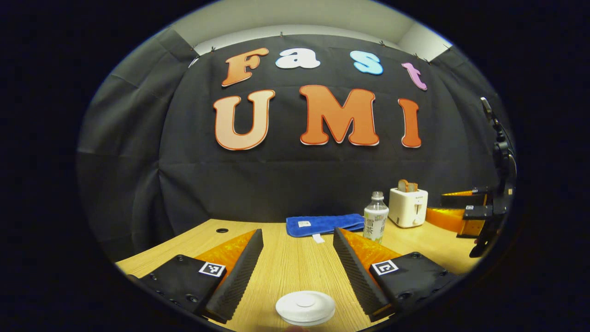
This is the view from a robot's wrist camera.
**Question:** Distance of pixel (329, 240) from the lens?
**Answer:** 48.9 cm.

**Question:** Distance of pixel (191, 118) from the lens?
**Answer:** 61.8 cm.

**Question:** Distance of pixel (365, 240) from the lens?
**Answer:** 10.6 cm.

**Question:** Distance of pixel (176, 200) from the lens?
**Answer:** 60.4 cm.

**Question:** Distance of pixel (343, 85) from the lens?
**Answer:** 61.4 cm.

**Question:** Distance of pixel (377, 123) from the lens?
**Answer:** 60.0 cm.

